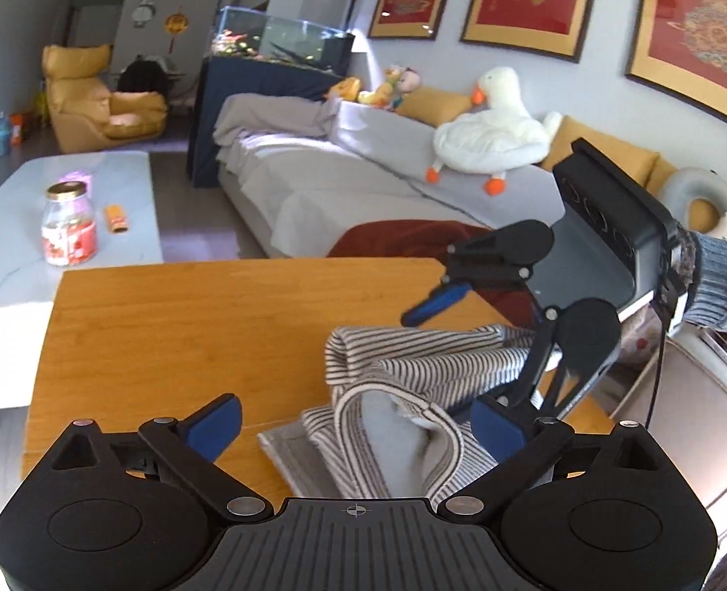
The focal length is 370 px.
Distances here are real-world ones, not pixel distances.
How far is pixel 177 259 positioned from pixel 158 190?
3.092 ft

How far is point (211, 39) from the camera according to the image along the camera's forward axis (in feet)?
5.923

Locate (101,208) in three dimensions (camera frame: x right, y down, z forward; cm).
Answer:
(-66.5, -22.9, 75.7)

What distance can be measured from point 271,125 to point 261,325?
1.954 meters

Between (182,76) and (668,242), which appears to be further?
(182,76)

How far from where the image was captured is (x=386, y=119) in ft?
5.779

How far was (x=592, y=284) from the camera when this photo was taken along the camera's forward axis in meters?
0.201

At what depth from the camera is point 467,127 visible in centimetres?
131.0

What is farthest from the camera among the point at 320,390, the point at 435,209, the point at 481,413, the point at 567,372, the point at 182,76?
the point at 182,76

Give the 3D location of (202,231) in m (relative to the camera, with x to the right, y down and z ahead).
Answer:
(-0.785, -0.321, 1.689)

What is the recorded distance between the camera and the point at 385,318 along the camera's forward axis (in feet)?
1.476

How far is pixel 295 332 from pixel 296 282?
0.104 metres

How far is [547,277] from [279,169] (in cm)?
128.9

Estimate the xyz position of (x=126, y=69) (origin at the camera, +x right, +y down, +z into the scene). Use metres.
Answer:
(-2.191, -2.144, 2.458)

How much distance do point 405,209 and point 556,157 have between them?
24.28 inches

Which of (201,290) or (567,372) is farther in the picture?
(201,290)

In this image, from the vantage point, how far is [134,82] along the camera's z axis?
2.523 metres

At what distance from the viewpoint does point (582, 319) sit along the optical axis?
19.6 centimetres

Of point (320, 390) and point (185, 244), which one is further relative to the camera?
point (185, 244)

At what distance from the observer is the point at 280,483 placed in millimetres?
229

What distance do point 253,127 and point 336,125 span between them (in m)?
0.494

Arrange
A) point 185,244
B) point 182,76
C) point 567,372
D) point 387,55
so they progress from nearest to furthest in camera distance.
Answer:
point 567,372, point 185,244, point 387,55, point 182,76

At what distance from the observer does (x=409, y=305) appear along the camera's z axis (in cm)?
49.2
